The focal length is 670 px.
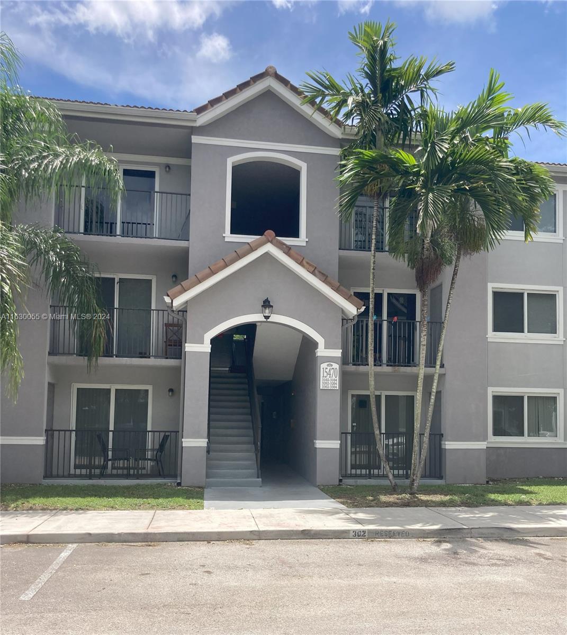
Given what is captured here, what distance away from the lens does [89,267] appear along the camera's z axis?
14312 mm

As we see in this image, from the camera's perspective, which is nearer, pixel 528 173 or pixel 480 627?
pixel 480 627

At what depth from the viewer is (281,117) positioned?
636 inches

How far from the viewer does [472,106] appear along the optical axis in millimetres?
13461

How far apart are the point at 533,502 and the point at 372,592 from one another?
23.7 feet

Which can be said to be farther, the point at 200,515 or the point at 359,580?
the point at 200,515

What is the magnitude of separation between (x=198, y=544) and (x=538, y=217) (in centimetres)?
968

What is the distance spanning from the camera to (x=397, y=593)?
24.1 feet

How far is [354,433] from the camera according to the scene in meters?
15.2

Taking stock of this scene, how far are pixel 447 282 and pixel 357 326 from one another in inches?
97.1

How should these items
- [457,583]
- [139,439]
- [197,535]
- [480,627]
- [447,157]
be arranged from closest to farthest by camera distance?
[480,627] → [457,583] → [197,535] → [447,157] → [139,439]

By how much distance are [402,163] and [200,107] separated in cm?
515

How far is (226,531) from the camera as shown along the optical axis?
1015 centimetres

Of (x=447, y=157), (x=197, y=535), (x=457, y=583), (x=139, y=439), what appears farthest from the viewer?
(x=139, y=439)

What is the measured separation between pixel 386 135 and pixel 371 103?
0.74m

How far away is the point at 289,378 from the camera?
719 inches

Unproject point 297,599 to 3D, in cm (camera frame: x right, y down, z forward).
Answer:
(15, 298, 709)

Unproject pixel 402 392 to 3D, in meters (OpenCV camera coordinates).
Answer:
(3.14, 1.99, 17.62)

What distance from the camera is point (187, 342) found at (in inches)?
557

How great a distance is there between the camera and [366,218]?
17.2 metres

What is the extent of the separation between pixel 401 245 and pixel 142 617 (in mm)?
9688

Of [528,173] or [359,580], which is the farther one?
[528,173]

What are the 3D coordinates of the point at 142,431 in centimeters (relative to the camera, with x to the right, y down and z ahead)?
(-321, 258, 1522)
